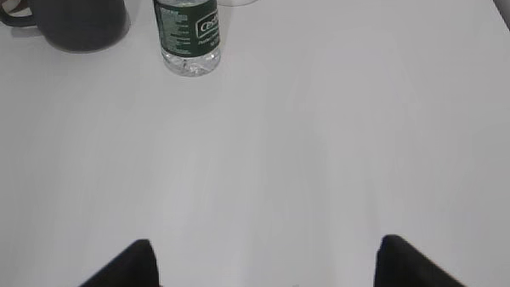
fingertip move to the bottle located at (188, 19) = left: 64 millimeters, then up: 52 millimeters, then forward: 288 millimeters
